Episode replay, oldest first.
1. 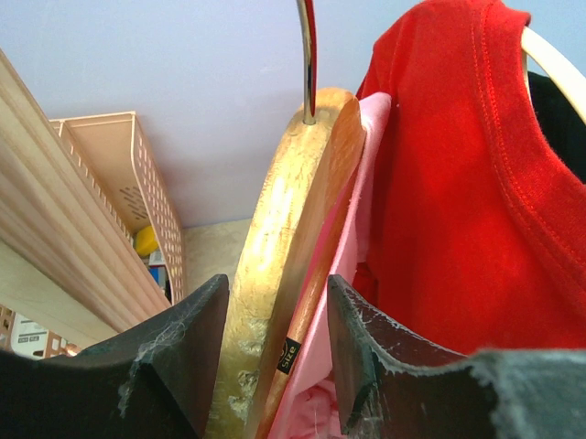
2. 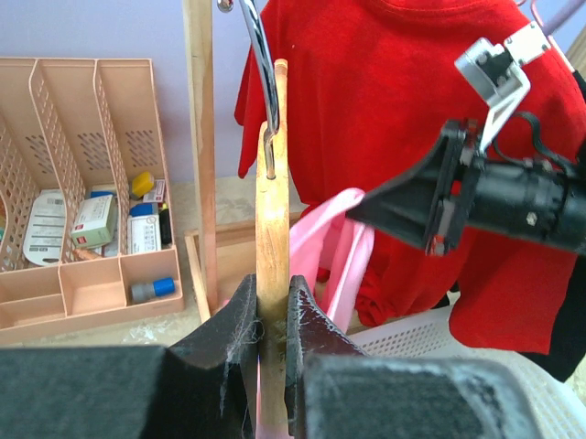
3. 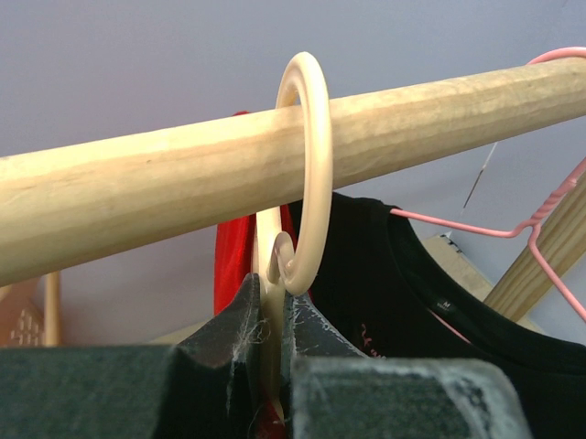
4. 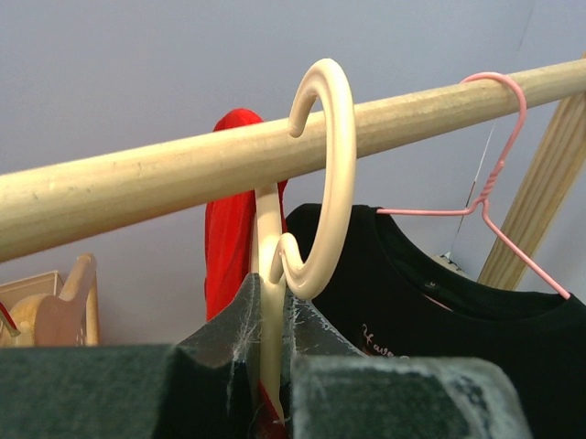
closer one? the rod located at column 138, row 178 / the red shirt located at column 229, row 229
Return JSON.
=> {"answer": "rod"}
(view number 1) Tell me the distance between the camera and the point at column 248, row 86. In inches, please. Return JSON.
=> {"answer_in": 18}
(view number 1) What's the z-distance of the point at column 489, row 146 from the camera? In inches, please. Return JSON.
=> {"answer_in": 6}
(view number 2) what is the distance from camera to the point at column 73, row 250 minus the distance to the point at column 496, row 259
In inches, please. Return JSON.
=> {"answer_in": 7}
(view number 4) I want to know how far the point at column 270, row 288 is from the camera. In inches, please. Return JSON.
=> {"answer_in": 5}
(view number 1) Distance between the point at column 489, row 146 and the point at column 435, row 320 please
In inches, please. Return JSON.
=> {"answer_in": 5}
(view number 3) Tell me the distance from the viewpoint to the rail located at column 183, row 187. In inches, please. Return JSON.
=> {"answer_in": 3}
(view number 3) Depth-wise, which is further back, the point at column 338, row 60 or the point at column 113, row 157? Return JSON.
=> {"answer": "point at column 338, row 60"}
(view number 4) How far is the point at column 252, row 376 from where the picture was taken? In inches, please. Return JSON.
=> {"answer_in": 3}
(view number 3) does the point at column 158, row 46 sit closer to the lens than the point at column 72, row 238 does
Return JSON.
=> {"answer": false}
